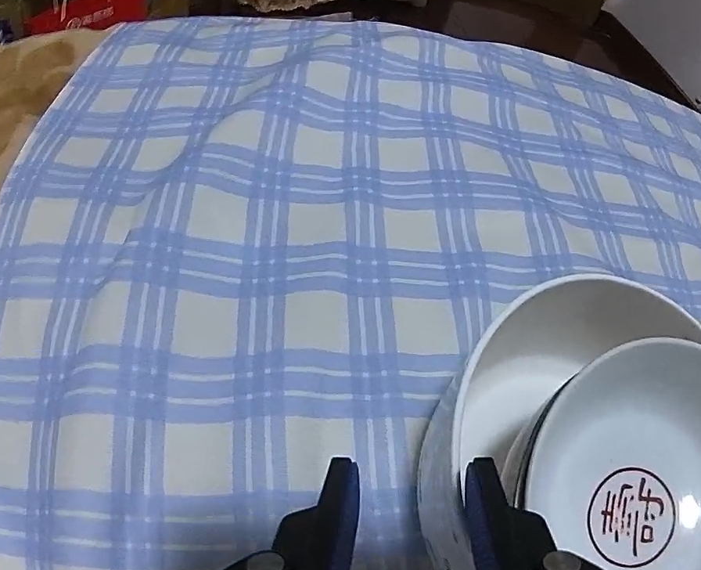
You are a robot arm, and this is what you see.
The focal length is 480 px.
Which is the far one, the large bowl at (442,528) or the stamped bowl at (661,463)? I think the stamped bowl.
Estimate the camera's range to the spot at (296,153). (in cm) Looks like 26.4 centimetres.
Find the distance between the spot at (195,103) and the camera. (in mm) Depth: 288 millimetres.
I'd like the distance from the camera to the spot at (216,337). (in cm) 19.7 centimetres.
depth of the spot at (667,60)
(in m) Close to 1.438 metres.
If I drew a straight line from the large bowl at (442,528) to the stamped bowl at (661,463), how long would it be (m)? It's about 0.096 metres.
